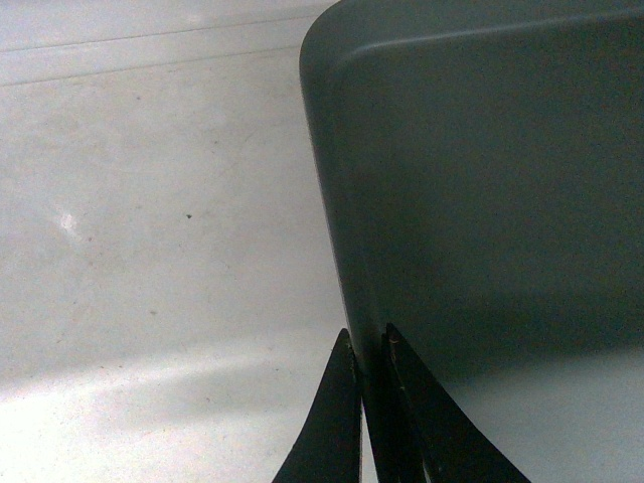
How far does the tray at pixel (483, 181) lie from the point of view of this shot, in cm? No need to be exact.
12
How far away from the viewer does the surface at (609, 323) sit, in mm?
105
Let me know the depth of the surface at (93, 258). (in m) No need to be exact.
0.21
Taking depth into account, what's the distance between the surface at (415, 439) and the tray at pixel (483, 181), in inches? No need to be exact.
3
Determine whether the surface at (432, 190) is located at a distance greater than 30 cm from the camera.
no
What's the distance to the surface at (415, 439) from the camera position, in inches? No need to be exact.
3
